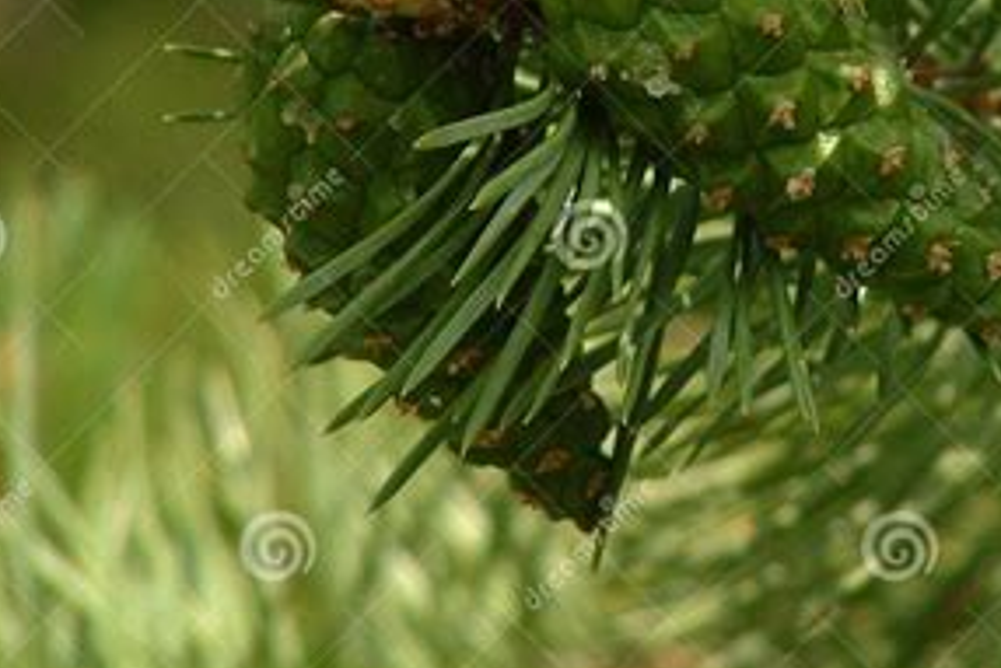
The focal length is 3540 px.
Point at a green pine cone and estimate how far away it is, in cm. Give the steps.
Pixel: (372, 176)
Edge pixels: (292, 19), (586, 529)
Size in pixels = sqrt((586 - 292)**2 + (529 - 19)**2) = 589 px
Actual size ~ 4.7 cm
Depth = focal length * actual size / size in pixels = 3540 * 4.7 / 589 = 28.2 cm
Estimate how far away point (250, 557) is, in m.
0.408
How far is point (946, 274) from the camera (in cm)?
28.4
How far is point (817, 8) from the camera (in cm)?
28.0
